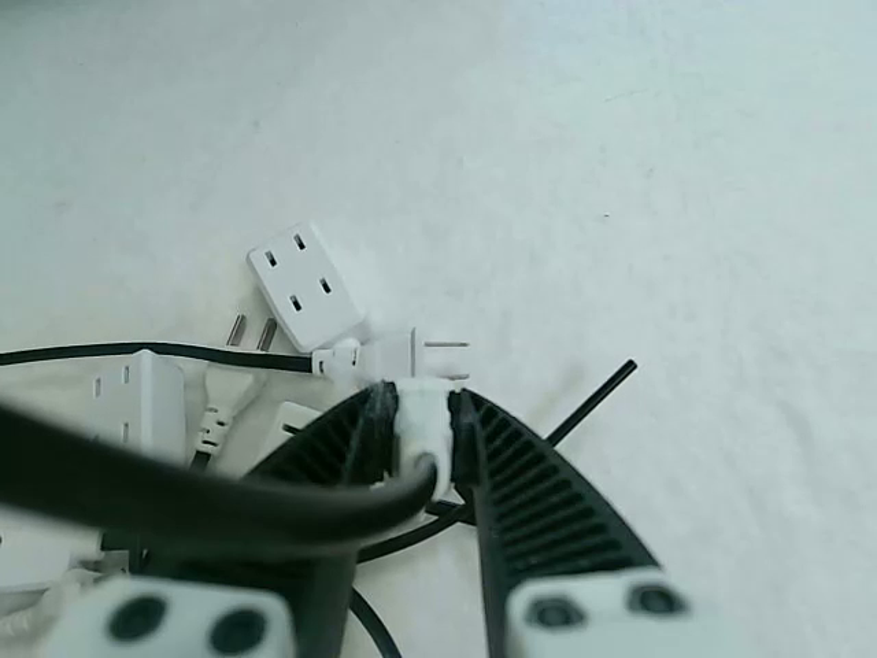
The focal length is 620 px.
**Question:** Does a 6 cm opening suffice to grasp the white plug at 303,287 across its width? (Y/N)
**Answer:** Y

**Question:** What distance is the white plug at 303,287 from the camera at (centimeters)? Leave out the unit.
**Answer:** 22.7

